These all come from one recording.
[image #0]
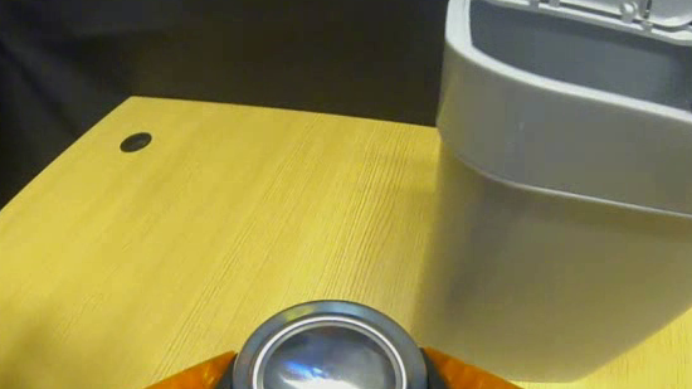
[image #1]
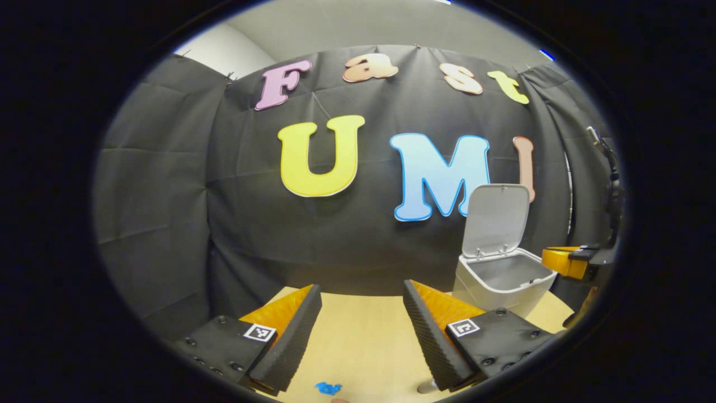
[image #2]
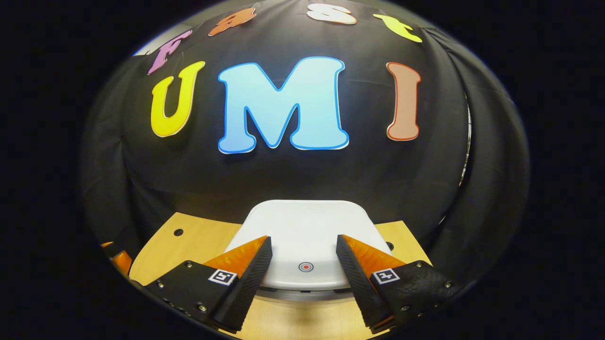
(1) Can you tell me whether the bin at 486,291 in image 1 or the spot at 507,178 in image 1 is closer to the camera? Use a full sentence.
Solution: Between the bin at 486,291 in image 1 and the spot at 507,178 in image 1, the one that comes first in depth is the bin at 486,291 in image 1.
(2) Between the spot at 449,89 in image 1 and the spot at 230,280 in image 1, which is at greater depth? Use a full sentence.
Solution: Between the spot at 449,89 in image 1 and the spot at 230,280 in image 1, the object deeper in the scene is the spot at 230,280 in image 1.
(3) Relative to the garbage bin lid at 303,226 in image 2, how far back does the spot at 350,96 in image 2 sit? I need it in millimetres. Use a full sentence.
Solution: From the camera, the spot at 350,96 in image 2 is more distant than the garbage bin lid at 303,226 in image 2 by 121 millimeters.
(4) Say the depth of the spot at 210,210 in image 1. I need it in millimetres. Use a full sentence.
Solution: The range from the camera to the spot at 210,210 in image 1 is 692 millimeters.
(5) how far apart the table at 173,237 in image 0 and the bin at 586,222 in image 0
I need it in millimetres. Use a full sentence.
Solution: The straight-line distance between the table at 173,237 in image 0 and the bin at 586,222 in image 0 is 417 millimeters.
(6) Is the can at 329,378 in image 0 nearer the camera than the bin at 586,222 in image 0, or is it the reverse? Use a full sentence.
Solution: The nearer to the camera, of the can at 329,378 in image 0 and the bin at 586,222 in image 0, is the can.
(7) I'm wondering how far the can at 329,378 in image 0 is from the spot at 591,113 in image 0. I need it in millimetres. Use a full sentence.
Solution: Measured in 3D, the distance from the spot at 591,113 in image 0 to the can at 329,378 in image 0 is 135 millimeters.
